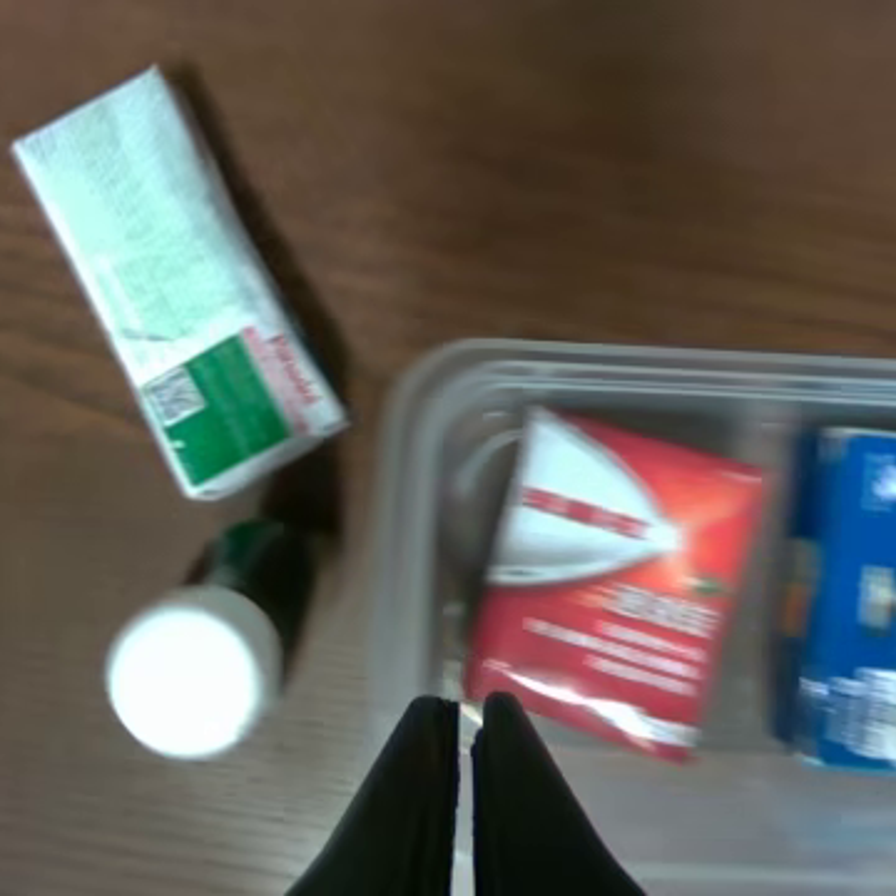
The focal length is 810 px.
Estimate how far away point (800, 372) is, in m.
0.27
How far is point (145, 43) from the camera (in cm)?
26.3
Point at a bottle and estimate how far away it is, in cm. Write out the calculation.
Position in the image: (202, 650)
Edges: (174, 591), (278, 695)
Span in pixels = √((278 - 174)² + (695 - 591)²) = 147 px
Actual span ≈ 2.9 cm
Depth = focal length × actual span / span in pixels = 810 × 2.9 / 147 = 16.0 cm
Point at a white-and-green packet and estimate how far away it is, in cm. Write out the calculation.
Position in the image: (240, 409)
Edges: (82, 104), (272, 468)
Span in pixels = √((272 - 82)² + (468 - 104)²) = 411 px
Actual span ≈ 12.0 cm
Depth = focal length × actual span / span in pixels = 810 × 12.0 / 411 = 23.6 cm
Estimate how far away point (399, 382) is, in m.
0.27
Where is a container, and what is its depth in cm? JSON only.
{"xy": [745, 822], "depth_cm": 26.7}
